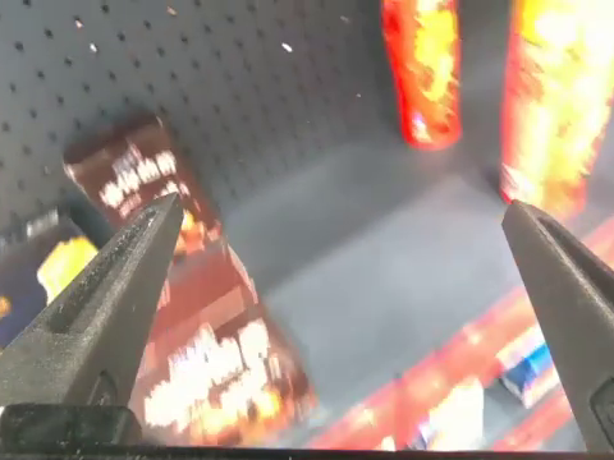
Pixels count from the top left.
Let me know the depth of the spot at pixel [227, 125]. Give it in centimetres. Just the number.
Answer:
45.9
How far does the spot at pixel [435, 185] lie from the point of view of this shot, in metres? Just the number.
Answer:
0.448
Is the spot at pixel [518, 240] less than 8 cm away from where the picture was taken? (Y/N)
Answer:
N.
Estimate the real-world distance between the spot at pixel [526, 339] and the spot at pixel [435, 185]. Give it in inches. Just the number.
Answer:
7.1
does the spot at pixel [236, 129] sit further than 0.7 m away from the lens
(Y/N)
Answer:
N.
